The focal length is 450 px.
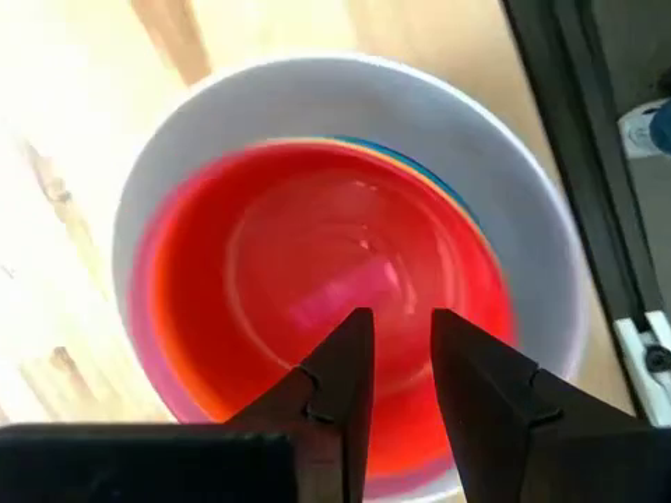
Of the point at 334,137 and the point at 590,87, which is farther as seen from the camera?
the point at 590,87

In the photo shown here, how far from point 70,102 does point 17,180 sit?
0.187 ft

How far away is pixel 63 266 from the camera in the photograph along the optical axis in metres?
0.25

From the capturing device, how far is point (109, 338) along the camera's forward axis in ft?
0.87

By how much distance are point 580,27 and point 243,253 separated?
5.99 inches

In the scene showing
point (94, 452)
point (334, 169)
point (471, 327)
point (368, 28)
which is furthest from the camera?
point (368, 28)

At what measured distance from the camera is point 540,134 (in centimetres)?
17.5

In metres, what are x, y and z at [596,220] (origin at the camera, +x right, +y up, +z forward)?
(0.107, 0.013, 0.179)

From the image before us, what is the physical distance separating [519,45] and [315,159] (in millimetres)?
94

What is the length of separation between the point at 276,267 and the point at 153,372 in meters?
0.06

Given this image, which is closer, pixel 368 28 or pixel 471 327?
pixel 471 327

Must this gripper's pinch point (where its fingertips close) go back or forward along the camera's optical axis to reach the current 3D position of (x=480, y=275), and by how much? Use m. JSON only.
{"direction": "forward", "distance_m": 0.038}

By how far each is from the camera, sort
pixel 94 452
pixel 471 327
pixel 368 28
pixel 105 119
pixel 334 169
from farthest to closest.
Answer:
pixel 105 119 → pixel 368 28 → pixel 334 169 → pixel 471 327 → pixel 94 452

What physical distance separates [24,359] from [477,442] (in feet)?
1.00

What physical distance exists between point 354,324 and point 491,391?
3.4cm

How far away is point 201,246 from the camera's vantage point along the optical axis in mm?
169

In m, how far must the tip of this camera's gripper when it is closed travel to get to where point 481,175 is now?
0.05

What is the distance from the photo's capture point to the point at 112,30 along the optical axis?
20.4 centimetres

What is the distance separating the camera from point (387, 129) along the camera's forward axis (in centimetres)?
13.3

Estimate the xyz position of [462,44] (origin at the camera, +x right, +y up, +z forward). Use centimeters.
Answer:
(4.9, 8.0, 17.2)

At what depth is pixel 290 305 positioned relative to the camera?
0.18 meters

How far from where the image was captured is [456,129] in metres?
0.12

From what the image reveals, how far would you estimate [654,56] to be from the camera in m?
0.79

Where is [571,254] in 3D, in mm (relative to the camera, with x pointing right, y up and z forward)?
(68, -1, 127)

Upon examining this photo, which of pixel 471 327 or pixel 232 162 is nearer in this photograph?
pixel 471 327

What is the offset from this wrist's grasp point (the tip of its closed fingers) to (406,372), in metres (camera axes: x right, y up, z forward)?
(0.012, -0.028, 0.071)

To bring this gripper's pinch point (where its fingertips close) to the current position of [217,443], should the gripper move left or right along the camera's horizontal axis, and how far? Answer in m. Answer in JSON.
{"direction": "left", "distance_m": 0.025}
